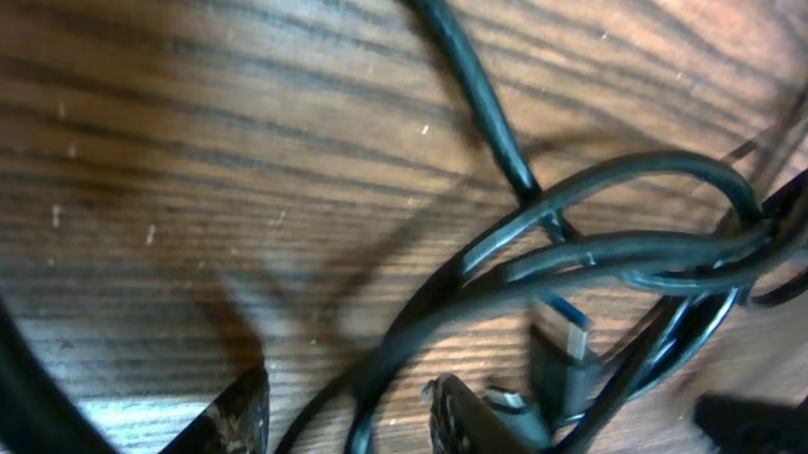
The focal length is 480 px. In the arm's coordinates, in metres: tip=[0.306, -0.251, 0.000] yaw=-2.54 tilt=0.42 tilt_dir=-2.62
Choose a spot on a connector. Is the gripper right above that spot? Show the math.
Connector: at (563, 362)
Where the gripper would land: (335, 364)
Error right in the picture ≈ 0.067 m
Error up in the picture ≈ -0.021 m
Picture right, in the arm's axes = (cos(yaw), sin(yaw)) = (cos(-2.54), sin(-2.54)) = (-0.824, -0.566)
Picture up, in the arm's axes = (-sin(yaw), cos(yaw)) = (0.566, -0.824)
Move = error right · picture right + error up · picture up = 0.067 · (-0.824, -0.566) + (-0.021) · (0.566, -0.824) = (-0.067, -0.021) m
Target = tip + move = (0.306, -0.251) + (-0.067, -0.021) = (0.239, -0.272) m
Length of the move = √((-0.067)² + (-0.021)²) = 0.070 m
Lined up (within 0.02 m)? 0.070 ≥ 0.02, so no
